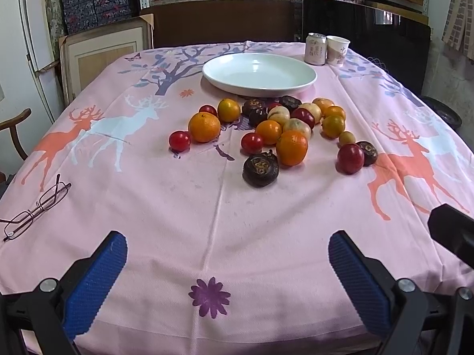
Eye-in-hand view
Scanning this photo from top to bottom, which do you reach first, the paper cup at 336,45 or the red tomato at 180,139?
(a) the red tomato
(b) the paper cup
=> b
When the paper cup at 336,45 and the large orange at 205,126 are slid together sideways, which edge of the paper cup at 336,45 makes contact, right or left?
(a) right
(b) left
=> b
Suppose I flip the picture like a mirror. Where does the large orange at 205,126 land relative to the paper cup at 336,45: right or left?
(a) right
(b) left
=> a
